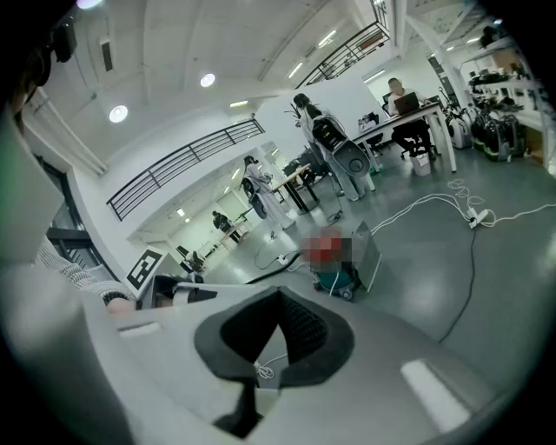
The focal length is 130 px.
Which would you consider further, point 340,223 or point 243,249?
point 243,249

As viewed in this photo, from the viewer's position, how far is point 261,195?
2.213 meters

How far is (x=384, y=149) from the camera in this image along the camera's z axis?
2.599 meters

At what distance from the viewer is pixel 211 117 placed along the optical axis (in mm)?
4031

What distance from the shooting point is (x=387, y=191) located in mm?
1362

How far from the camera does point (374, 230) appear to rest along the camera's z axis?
1.065 meters

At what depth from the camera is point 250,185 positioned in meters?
2.191

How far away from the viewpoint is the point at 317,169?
3804mm

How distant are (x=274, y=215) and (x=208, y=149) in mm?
3572

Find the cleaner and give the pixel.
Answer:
[337,280]

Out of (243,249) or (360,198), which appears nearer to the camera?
(360,198)

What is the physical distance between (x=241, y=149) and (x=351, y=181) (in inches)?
166.96

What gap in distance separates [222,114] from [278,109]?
7.619 feet

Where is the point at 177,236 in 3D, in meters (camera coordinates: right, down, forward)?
(-5.808, 0.838, 6.414)

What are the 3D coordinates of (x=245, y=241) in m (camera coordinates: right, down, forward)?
(-0.968, 0.547, 3.690)

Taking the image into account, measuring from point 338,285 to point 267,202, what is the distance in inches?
70.07

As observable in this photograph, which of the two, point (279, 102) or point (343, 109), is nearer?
point (343, 109)

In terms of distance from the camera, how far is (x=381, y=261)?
800 millimetres
